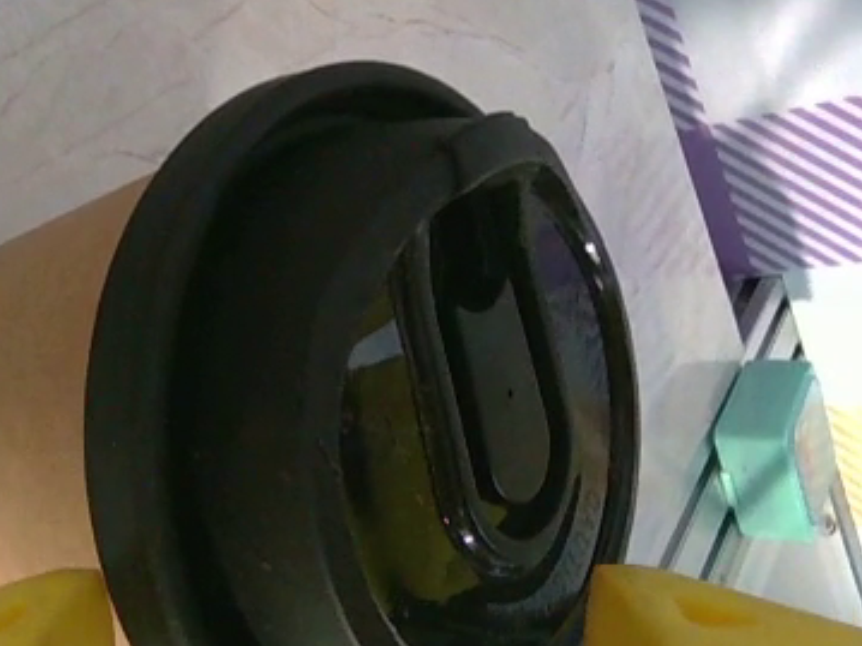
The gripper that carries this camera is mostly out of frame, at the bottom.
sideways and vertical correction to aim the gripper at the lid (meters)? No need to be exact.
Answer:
0.00 right, 0.02 up
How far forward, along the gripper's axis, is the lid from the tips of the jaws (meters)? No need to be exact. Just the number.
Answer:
0.01
